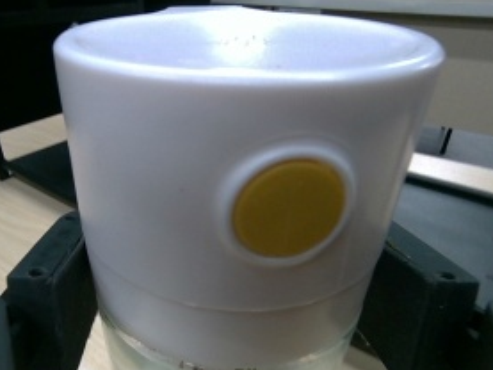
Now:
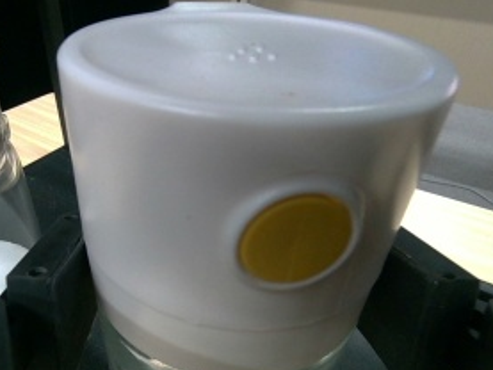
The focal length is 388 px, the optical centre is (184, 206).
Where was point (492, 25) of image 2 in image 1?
[490, 62]
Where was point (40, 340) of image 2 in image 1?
on the gripper
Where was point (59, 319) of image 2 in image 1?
on the gripper
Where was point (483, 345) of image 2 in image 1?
on the gripper
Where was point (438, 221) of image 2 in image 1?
hidden
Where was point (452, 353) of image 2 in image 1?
on the gripper
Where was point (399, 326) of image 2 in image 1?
on the gripper
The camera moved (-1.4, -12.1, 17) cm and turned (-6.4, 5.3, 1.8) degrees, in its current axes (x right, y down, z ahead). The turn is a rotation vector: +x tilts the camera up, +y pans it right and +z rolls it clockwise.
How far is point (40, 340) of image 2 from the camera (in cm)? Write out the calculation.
Same point in image 1: it moves with the camera, so can't triangulate
Depth by eye ≈ 6.4 cm
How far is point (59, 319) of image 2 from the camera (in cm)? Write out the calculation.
Same point in image 1: it moves with the camera, so can't triangulate
Depth by eye ≈ 6.4 cm
